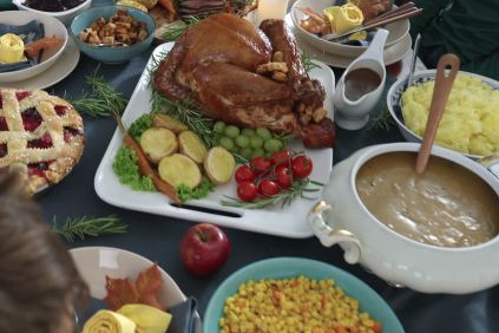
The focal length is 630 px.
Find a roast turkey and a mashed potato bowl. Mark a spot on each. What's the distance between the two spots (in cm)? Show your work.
Roast turkey: pixel (242, 77), depth ≈ 99.8 cm
Mashed potato bowl: pixel (471, 116), depth ≈ 92.2 cm
Gap across the image ≈ 33.5 cm
Depth gap = 99.8 − 92.2 = 7.6 cm
Straight-line distance = √(gap across the image² + depth gap²) = √(33.5² + 7.6²) = 34.4 cm
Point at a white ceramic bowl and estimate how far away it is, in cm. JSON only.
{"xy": [494, 84], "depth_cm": 99.3}
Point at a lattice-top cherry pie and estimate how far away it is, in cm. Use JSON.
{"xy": [12, 134], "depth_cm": 99.0}
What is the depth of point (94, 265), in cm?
81.4
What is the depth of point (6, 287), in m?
0.473
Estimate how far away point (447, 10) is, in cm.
139.7
